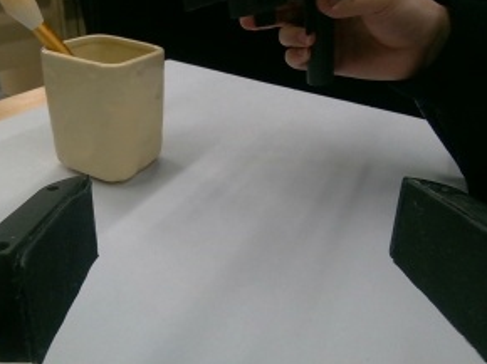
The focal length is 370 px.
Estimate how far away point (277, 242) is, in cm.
29.2
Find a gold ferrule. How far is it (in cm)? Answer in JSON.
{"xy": [44, 32], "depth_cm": 28.7}
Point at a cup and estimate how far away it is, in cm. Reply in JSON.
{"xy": [103, 83], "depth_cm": 27.8}
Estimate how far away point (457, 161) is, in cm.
36.1
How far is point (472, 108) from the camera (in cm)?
31.6
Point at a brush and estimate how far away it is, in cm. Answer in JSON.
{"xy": [19, 7], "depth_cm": 27.2}
